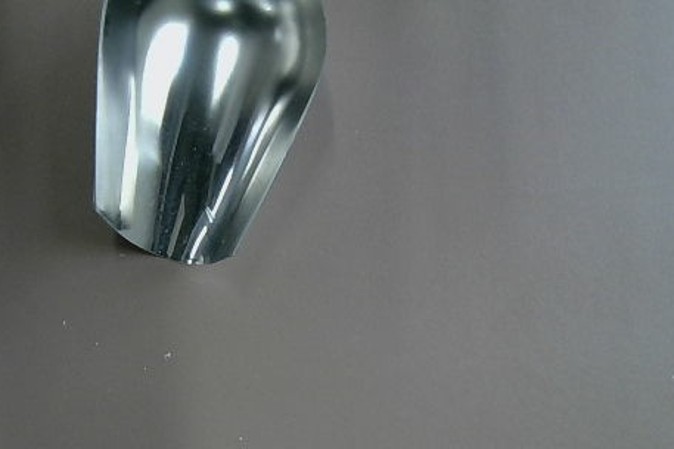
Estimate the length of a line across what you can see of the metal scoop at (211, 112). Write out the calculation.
Real size ≈ 8.9 cm
Opposite edges: (98, 108), (301, 116)
Apparent size = √((301 − 98)² + (116 − 108)²) = 203 px
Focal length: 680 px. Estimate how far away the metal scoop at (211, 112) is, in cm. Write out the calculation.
Depth = focal length × real size ÷ apparent size = 680 × 8.9 ÷ 203 = 29.8 cm
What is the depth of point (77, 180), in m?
0.331
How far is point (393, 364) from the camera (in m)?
0.336
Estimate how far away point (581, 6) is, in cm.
32.8
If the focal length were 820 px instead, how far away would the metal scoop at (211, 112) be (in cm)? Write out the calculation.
Depth = focal length × real size ÷ apparent size = 820 × 8.9 ÷ 203 = 36.0 cm
